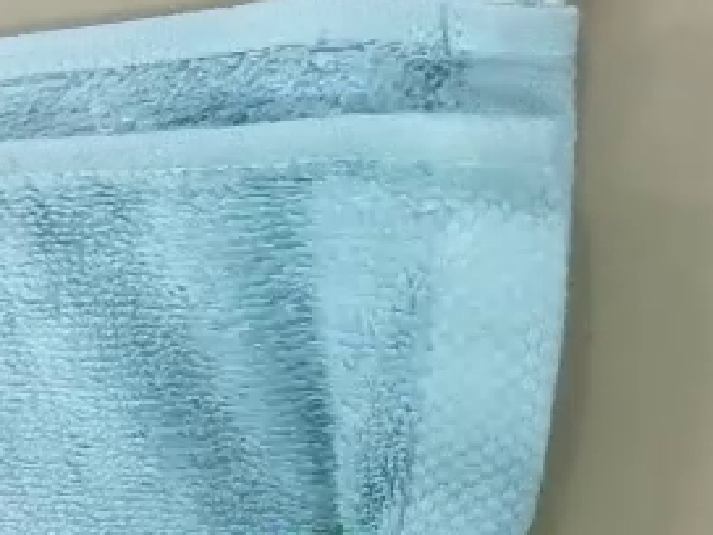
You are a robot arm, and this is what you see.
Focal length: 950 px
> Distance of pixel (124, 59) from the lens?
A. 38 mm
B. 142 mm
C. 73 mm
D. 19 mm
B.
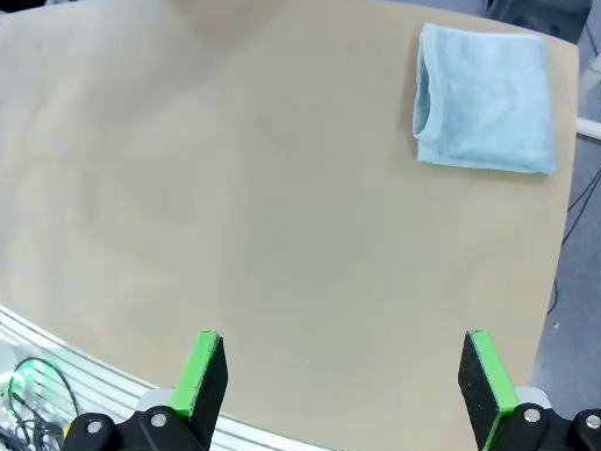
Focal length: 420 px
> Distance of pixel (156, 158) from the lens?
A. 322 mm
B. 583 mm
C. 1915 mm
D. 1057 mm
B.
